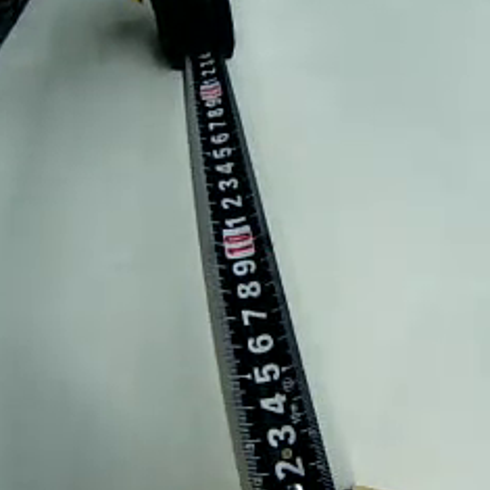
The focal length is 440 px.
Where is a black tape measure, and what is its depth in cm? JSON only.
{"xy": [270, 411], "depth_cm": 12.8}
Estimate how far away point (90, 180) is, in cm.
19.8
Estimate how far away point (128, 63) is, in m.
0.249
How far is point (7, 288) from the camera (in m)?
0.171
